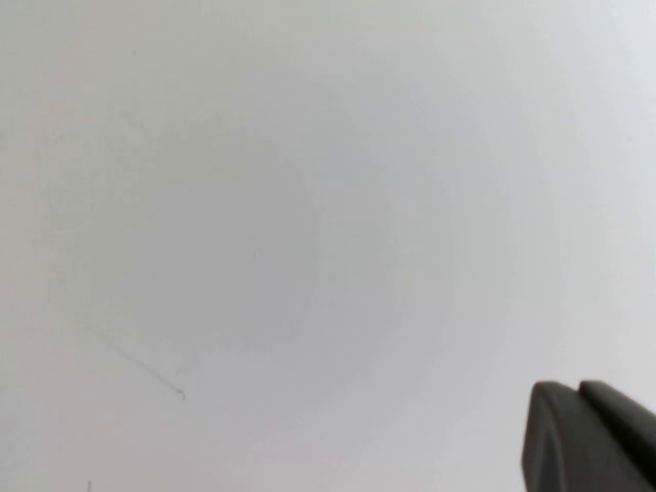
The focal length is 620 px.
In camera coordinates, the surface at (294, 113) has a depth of 440 millimeters.
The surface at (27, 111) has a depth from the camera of 440 millimeters.
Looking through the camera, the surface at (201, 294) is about 459 millimeters away.
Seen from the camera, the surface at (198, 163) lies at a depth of 445 millimeters.
